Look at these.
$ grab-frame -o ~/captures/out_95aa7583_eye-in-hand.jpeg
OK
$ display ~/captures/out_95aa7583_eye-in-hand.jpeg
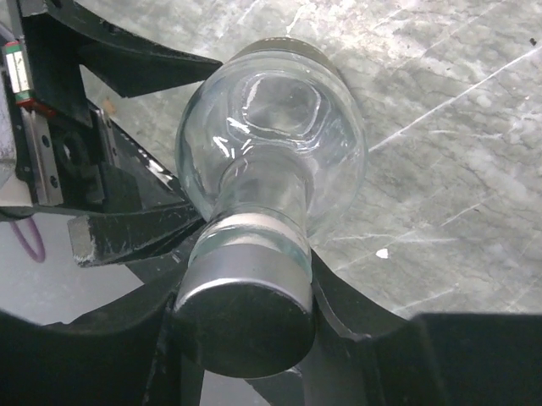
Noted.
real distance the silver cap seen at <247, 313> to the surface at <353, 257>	24.0cm.
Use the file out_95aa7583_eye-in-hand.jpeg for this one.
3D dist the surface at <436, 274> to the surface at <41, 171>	27.4cm.
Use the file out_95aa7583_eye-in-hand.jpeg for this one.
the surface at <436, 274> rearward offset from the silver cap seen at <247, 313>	20.5cm.
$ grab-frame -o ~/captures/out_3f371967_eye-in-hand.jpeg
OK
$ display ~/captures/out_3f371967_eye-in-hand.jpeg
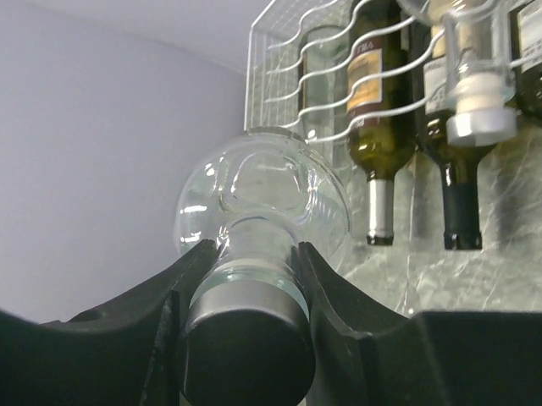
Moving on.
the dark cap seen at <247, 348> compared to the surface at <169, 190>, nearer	The dark cap seen at <247, 348>.
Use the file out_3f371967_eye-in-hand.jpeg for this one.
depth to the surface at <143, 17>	72.9cm.
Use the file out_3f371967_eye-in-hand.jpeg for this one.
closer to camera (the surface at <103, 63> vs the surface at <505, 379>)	The surface at <505, 379>.
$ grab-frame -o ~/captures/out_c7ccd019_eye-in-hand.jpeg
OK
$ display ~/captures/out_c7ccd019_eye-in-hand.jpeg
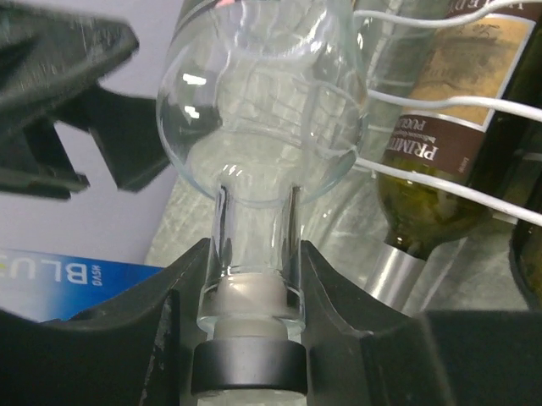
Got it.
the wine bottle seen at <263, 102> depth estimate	12.9cm.
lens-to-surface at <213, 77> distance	12.9cm.
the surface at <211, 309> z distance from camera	10.5cm.
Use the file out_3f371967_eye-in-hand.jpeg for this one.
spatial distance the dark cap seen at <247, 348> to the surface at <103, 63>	84.1cm.
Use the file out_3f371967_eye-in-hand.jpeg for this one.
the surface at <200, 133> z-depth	86.7cm.
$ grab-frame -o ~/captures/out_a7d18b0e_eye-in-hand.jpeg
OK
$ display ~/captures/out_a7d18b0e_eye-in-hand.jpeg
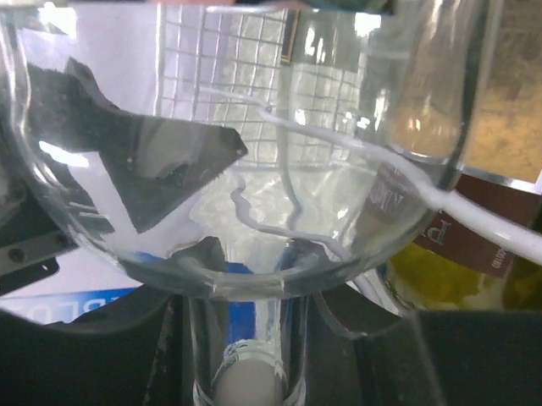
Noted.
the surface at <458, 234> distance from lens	10.8cm.
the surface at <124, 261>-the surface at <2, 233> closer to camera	The surface at <124, 261>.
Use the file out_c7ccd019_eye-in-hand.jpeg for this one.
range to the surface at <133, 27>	58.3cm.
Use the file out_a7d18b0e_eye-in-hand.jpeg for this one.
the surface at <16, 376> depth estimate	3.8cm.
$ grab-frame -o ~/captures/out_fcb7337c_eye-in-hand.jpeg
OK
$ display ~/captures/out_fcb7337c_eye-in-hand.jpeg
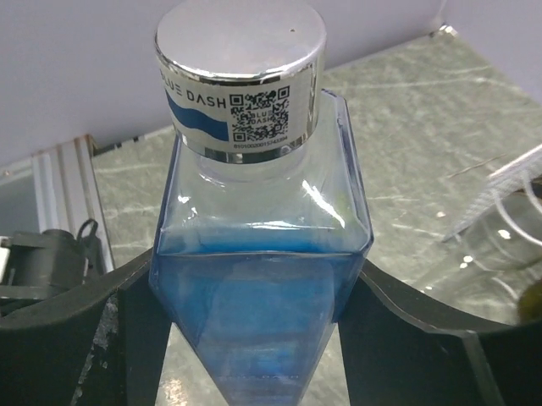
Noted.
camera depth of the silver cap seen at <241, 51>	7.2cm.
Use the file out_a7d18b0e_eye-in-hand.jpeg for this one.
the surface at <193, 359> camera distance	10.5cm.
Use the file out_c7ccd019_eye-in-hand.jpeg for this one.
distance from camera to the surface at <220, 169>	13.4cm.
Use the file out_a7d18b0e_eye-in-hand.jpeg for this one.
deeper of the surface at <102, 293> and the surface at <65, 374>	The surface at <102, 293>.
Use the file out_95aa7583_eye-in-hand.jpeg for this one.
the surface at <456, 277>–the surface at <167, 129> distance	28.6cm.
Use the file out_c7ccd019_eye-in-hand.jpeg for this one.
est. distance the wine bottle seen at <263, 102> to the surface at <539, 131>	16.1cm.
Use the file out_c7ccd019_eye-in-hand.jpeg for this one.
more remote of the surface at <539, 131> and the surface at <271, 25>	The surface at <539, 131>.
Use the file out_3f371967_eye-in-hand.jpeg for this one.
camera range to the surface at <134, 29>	78.4cm.
